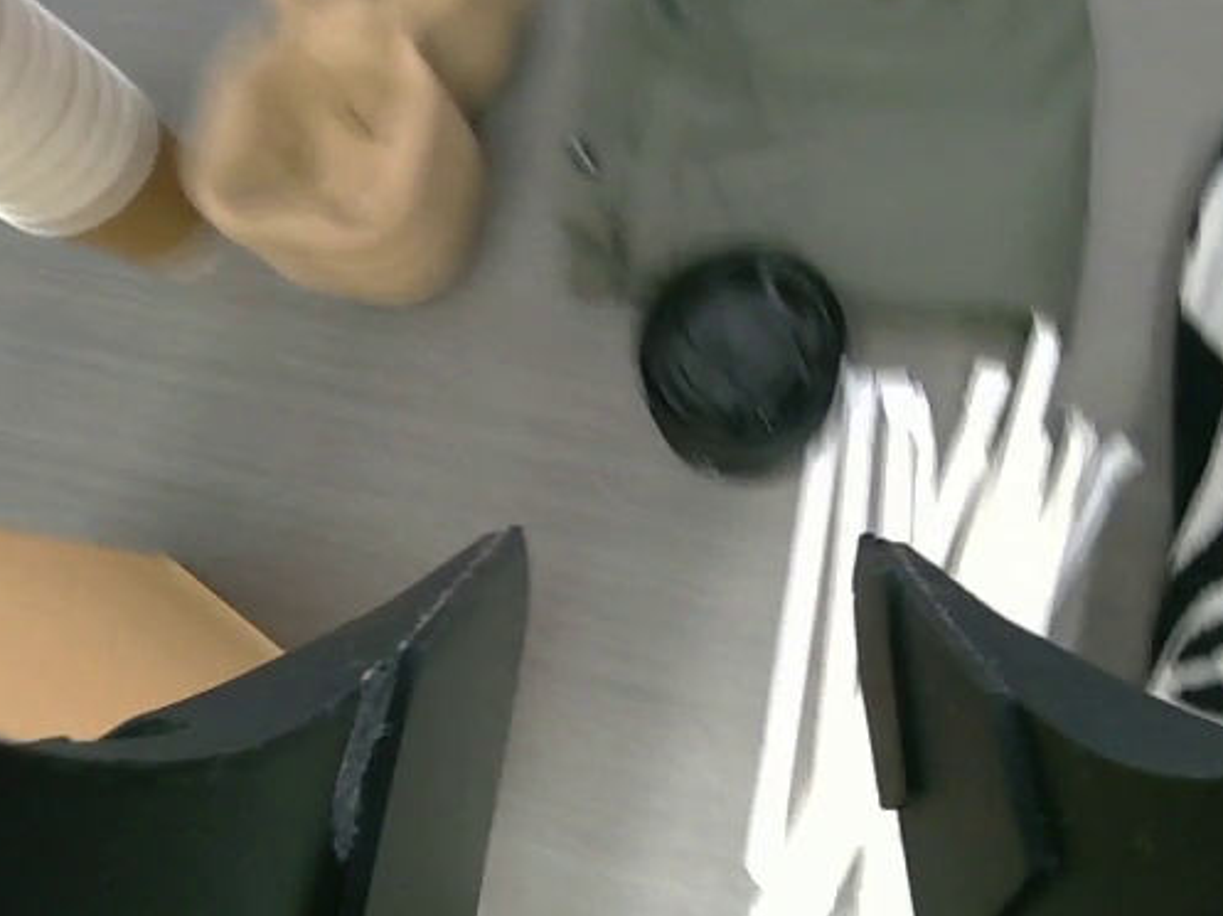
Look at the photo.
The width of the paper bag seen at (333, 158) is 11.1 centimeters.
